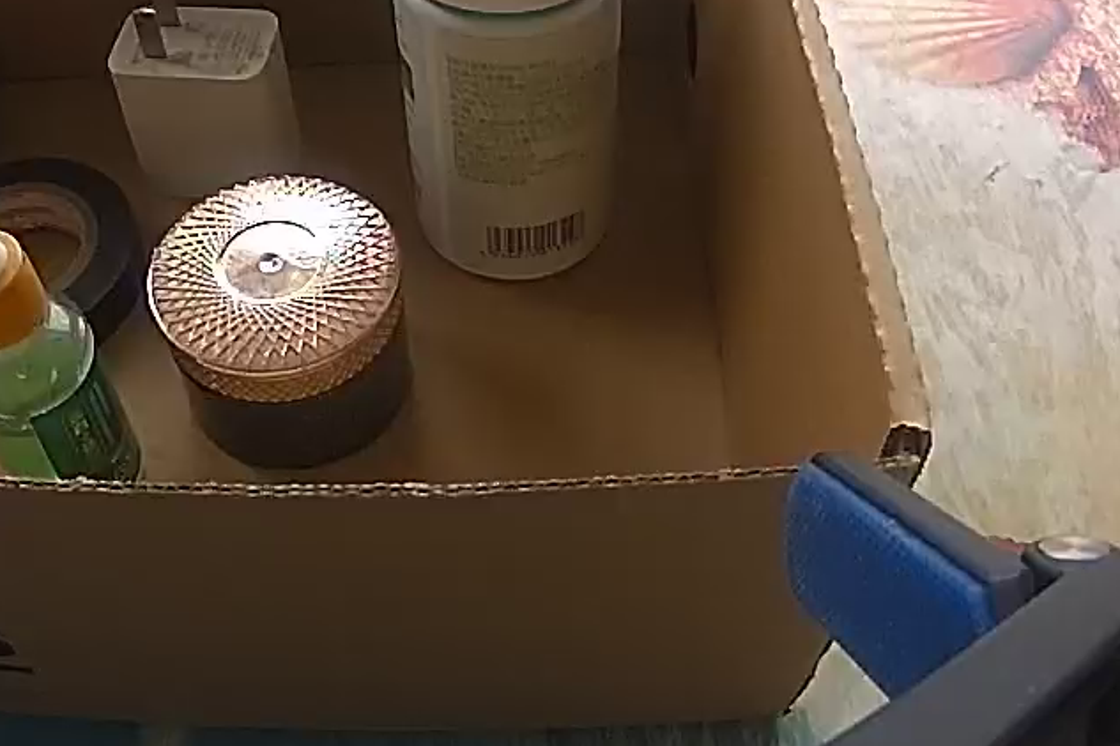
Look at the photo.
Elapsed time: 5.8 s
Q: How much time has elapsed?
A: 5.8 seconds have elapsed.
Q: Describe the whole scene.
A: An open cardboard box sits on a light patterned surface. Inside are a white plug adapter, a white bottle with a barcode, a dark roll of tape, a bottle of green liquid and a round container with a shiny patterned lid. A dark gripper arm with a blue pad reaches in from the lower right.
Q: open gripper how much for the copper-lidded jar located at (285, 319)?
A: 2.2 inches
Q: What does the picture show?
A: An open cardboard box holds several small items, with a blue-padded gripper finger at its corner.
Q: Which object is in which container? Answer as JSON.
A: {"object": "white bottle", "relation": "in", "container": "cardboard box"}
